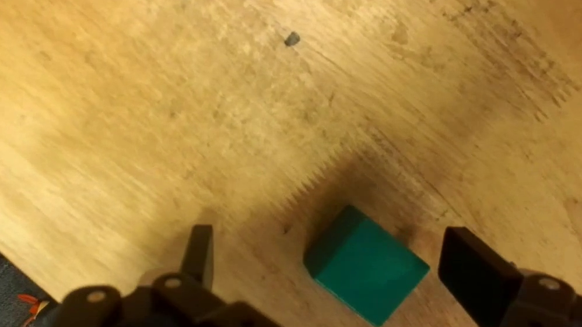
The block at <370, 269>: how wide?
I'd estimate 41 millimetres.

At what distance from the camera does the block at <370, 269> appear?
Depth: 161 millimetres.

